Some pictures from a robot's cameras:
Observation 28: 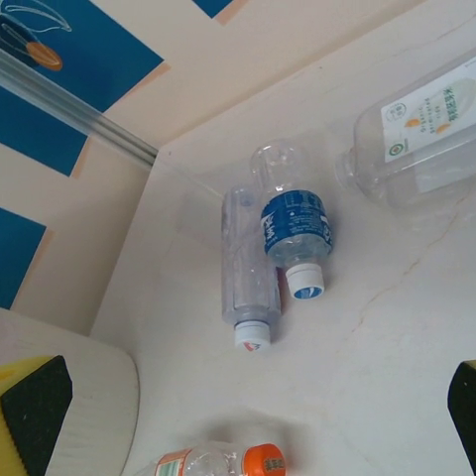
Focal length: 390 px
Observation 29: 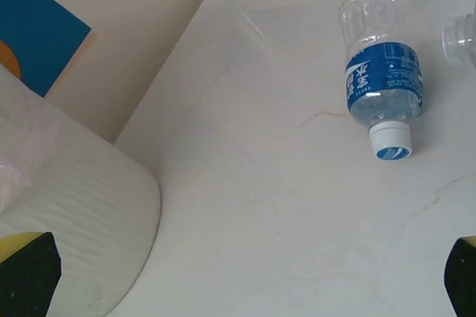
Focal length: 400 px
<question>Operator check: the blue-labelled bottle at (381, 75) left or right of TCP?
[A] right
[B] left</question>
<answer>A</answer>
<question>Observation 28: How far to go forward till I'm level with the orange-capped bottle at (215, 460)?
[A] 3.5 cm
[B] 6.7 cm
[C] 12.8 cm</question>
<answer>C</answer>
